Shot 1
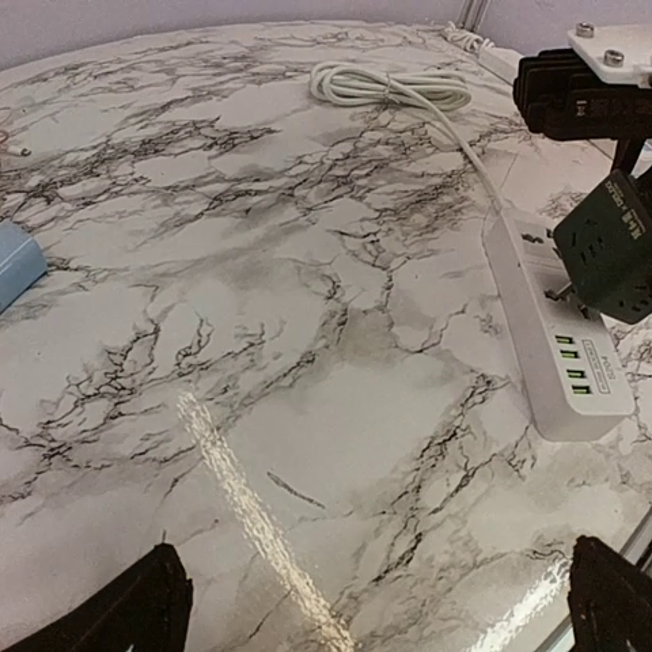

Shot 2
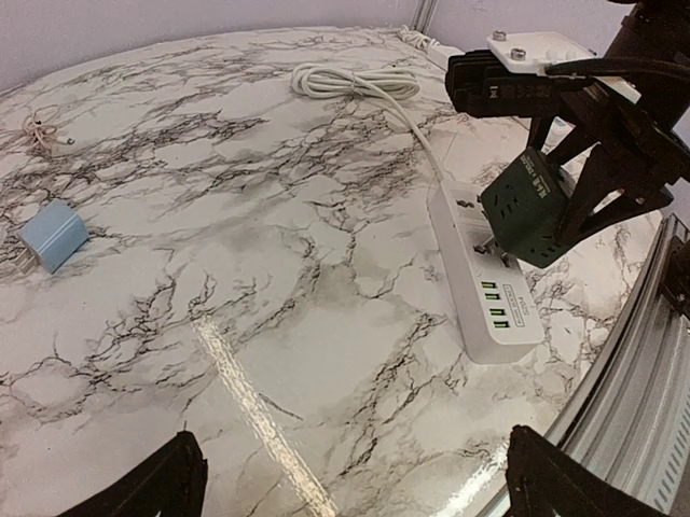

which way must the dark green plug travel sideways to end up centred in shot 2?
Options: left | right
left
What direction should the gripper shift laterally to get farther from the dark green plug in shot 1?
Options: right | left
left
